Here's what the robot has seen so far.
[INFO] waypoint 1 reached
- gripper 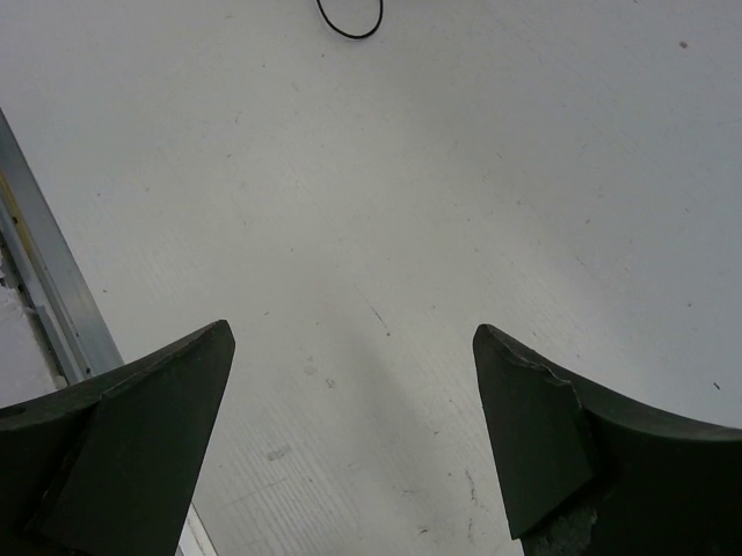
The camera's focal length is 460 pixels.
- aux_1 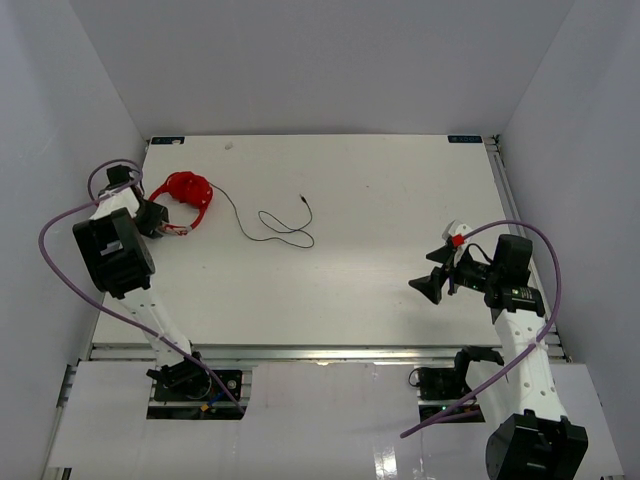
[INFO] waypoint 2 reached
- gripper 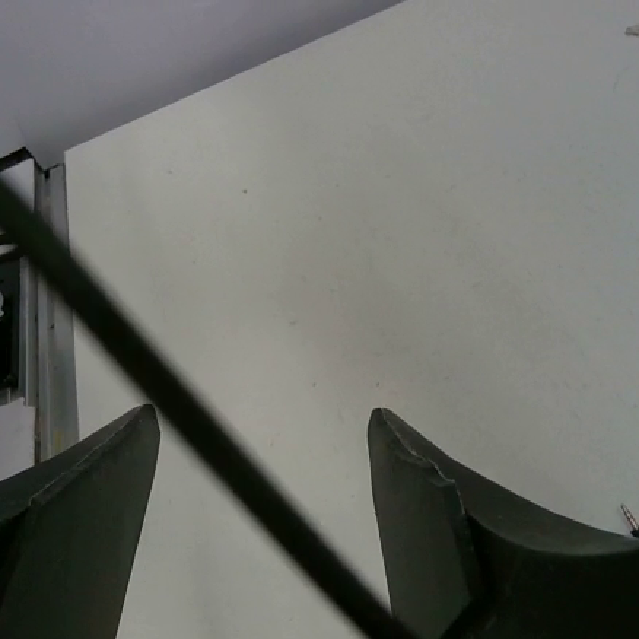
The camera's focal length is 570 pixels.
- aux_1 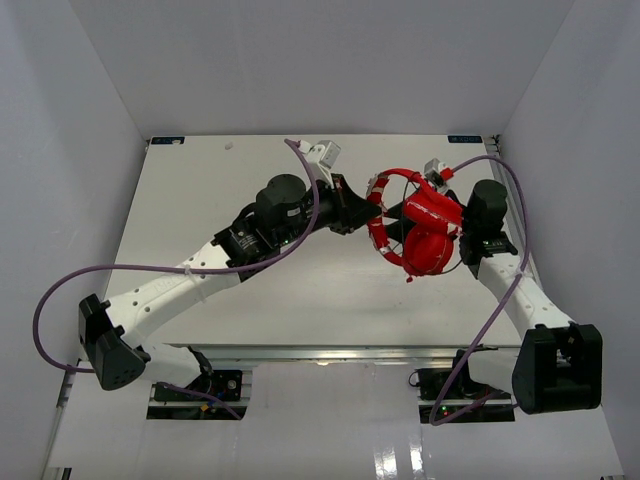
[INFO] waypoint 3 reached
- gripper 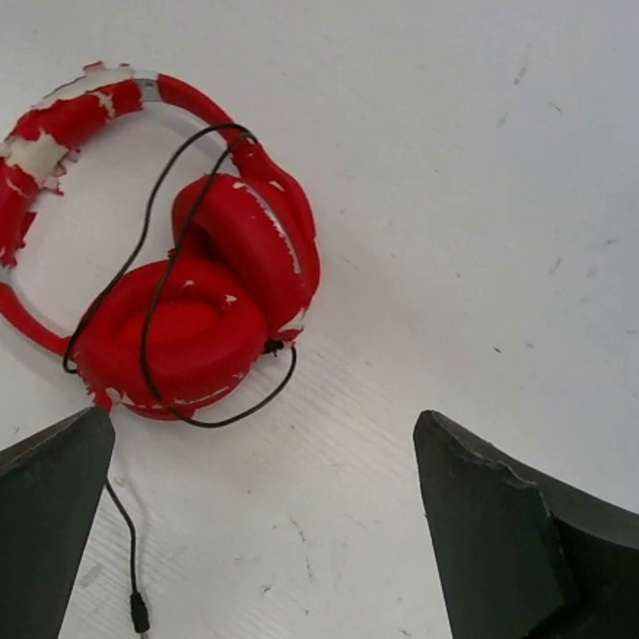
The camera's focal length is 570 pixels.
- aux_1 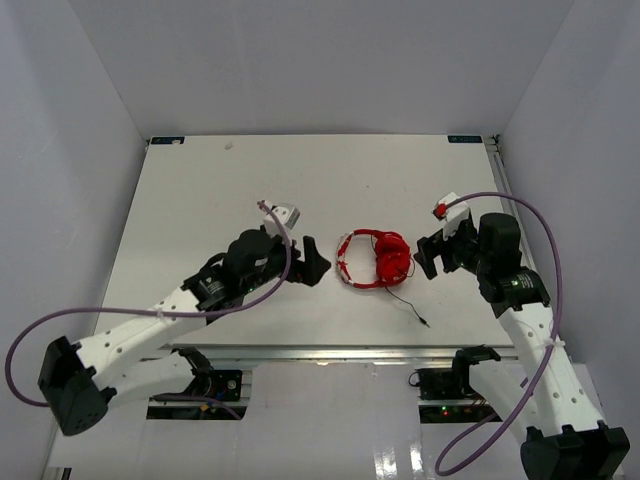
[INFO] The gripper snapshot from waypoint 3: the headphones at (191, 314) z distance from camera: 27.8 centimeters
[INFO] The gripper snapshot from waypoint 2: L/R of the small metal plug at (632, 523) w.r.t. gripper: right
